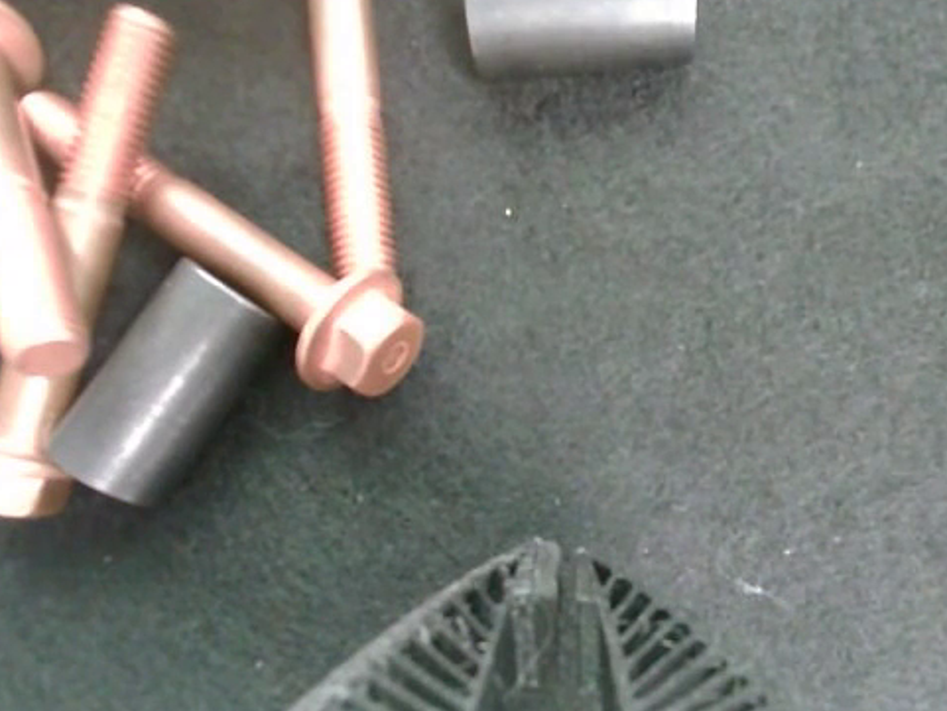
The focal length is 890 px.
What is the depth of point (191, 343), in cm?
15.0
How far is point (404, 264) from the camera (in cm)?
17.3
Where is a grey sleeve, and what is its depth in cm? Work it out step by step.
Location: (575, 20)
Opposite edges: (465, 23), (695, 23)
Span in pixels = 695 - 465 = 230 px
Physical span: about 4.2 cm
Distance from the camera = focal length * physical span / span in pixels = 890 * 4.2 / 230 = 16.3 cm
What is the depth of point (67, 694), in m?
0.157
